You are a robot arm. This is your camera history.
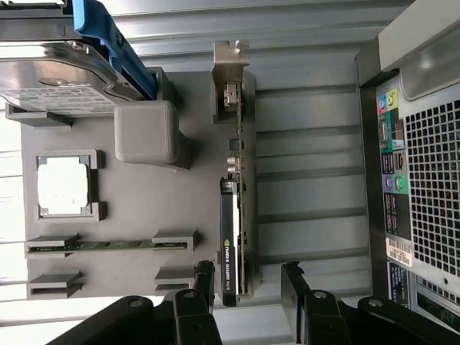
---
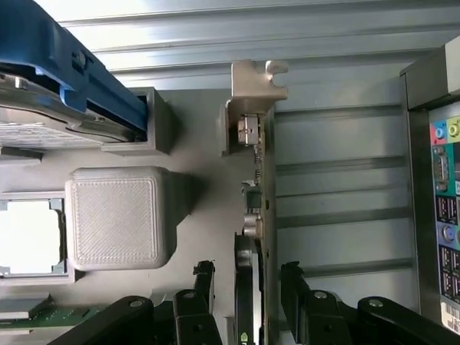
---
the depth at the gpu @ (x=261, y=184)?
14.6 cm.

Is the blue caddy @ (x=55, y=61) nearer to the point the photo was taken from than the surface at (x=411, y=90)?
Yes.

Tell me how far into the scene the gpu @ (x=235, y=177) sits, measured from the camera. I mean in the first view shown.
21.1 cm.

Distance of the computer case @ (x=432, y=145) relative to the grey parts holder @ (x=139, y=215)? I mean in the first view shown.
24.4 cm.

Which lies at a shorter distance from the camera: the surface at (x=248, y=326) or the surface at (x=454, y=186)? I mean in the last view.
The surface at (x=248, y=326).

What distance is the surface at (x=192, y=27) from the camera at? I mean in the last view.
23.0 cm.

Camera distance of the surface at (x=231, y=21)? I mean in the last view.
23.0 cm.

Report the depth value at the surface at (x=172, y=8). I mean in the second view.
23.0 cm.

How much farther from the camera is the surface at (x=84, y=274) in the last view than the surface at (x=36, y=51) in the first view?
8.2 cm.

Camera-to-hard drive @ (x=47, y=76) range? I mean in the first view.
16.6 cm.

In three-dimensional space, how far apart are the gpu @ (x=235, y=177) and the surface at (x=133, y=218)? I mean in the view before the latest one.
12.4 cm.

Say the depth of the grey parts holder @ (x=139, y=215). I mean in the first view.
28.2 cm.

